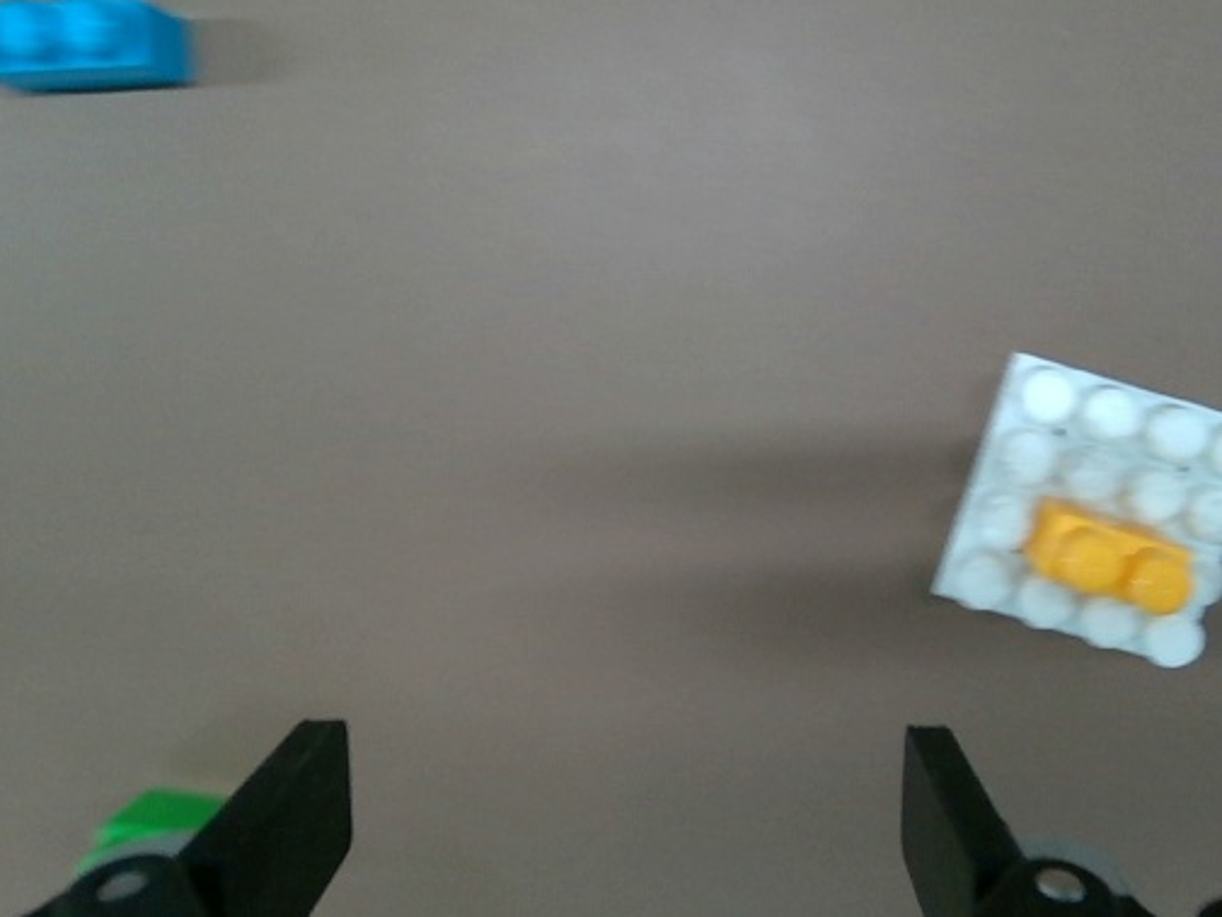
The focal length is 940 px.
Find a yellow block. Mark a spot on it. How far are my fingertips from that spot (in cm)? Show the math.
Where the fingertips would meet: at (631, 744), depth ≈ 16.4 cm
Yellow block: at (1087, 550), depth ≈ 42.0 cm
Ahead = object depth - fingertip depth = 42.0 - 16.4 = 25.6 cm
Right of the fingertips ≈ 18.9 cm
Down from the fingertips ≈ 1.0 cm
Straight-line distance = sqrt(ahead^2 + right^2 + down^2) = sqrt(25.6^2 + 18.9^2 + 1.0^2) = 31.8 cm
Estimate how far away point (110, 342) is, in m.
0.49
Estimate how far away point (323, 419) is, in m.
0.49
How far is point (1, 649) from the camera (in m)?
0.53
